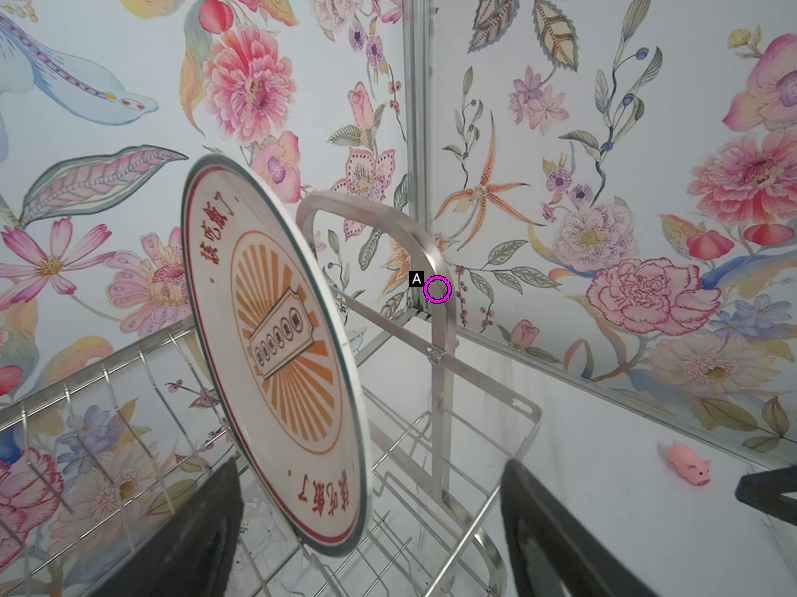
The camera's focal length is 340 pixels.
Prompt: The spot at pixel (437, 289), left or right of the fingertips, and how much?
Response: right by 4.3 cm

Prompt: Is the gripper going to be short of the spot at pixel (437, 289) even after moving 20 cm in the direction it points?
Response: no

